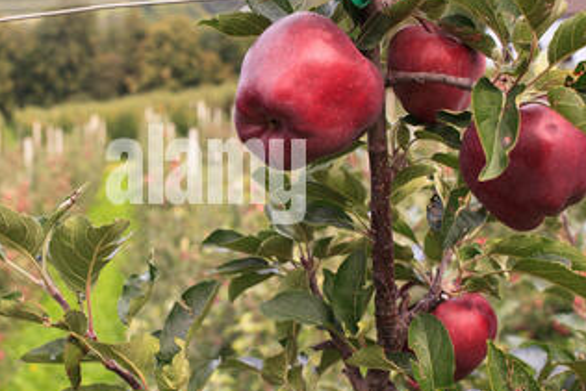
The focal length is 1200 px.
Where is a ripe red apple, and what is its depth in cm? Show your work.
Location: (305, 89)
Endpoints: (247, 145), (353, 45)
Apparent size = sqrt((353 - 247)^2 + (145 - 45)^2) = 146 px
Physical size ≈ 8.3 cm
Distance = focal length * physical size / apparent size = 1200 * 8.3 / 146 = 68.2 cm
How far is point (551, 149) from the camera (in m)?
0.693
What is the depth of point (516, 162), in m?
0.699
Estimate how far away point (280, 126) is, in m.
0.696
